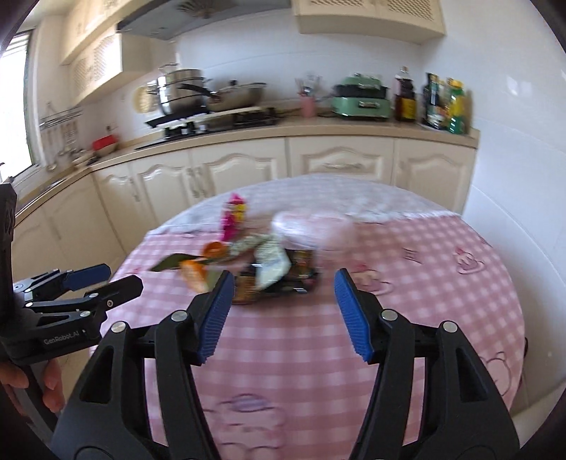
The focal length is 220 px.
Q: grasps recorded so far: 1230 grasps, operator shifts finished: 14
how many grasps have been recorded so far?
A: 1230 grasps have been recorded so far.
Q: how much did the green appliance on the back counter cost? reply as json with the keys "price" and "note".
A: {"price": null, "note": "can't tell the price from the photo"}
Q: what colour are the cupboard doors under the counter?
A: they're a cream or off-white colour.
Q: Please report the distance between the lens and the spot at (283, 280). Use centimeters. Number only.
A: 21.0
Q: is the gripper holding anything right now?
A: no, the gripper fingers look open and empty.
Q: Checking: how far is the round table at (442, 283) from my camera right now? Use centimeters. Number only.
A: 19.4
